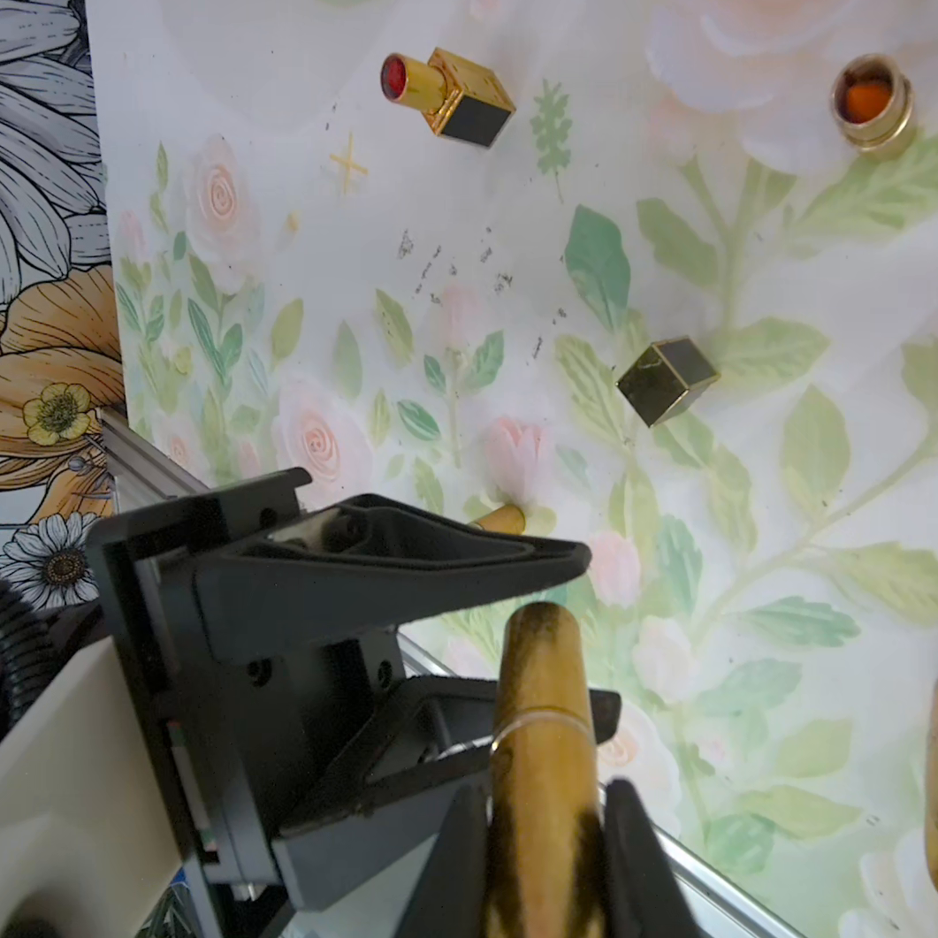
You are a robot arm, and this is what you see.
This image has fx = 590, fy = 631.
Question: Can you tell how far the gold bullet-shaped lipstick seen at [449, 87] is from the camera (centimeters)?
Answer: 25.3 cm.

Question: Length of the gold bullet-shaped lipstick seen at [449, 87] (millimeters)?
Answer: 58 mm.

